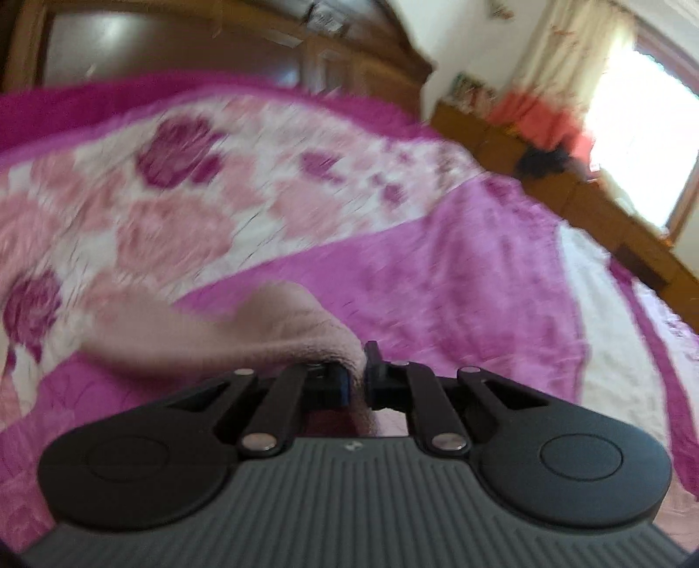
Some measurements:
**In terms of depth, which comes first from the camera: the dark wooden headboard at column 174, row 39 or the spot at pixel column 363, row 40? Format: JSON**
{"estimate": "dark wooden headboard at column 174, row 39"}

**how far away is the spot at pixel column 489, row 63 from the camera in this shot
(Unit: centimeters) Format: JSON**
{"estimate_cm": 213.9}

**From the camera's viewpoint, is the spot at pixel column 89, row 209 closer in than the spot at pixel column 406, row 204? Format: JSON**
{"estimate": true}

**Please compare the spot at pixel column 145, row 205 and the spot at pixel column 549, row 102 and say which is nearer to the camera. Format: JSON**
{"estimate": "spot at pixel column 145, row 205"}

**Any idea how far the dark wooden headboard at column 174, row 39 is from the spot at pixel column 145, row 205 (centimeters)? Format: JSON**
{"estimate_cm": 41.7}

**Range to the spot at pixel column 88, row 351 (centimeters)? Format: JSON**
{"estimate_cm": 16.4}

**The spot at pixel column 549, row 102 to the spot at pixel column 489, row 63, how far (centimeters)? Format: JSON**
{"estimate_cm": 64.3}

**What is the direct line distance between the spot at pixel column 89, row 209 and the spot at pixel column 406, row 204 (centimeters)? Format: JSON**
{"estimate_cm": 52.4}

